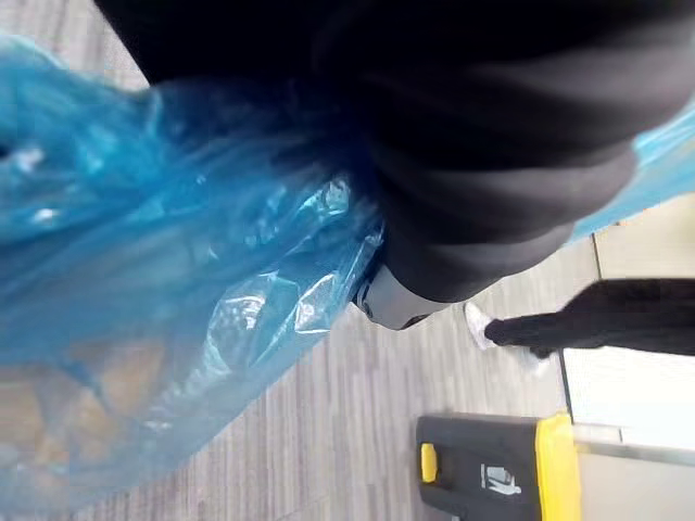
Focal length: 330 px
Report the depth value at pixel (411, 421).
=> approx. 43.3 in
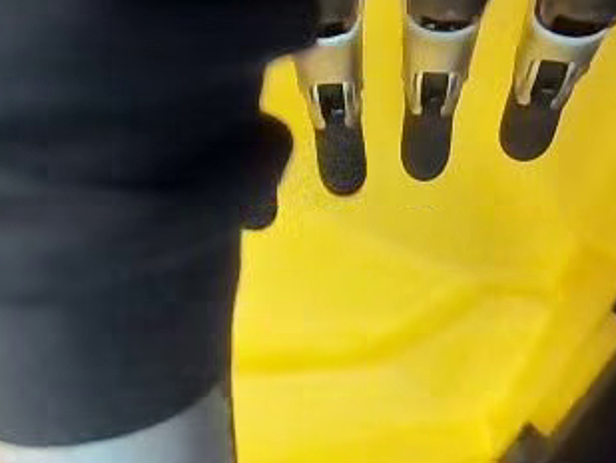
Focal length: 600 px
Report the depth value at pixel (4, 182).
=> approx. 1.9 in
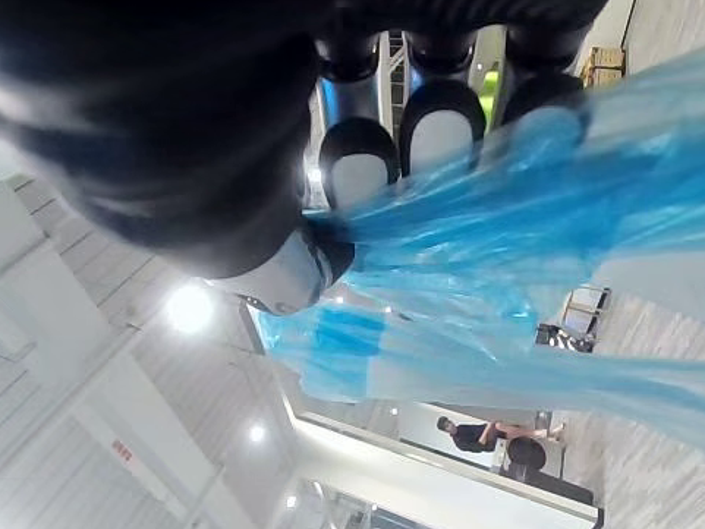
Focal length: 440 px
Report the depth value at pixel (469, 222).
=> approx. 4.0 in
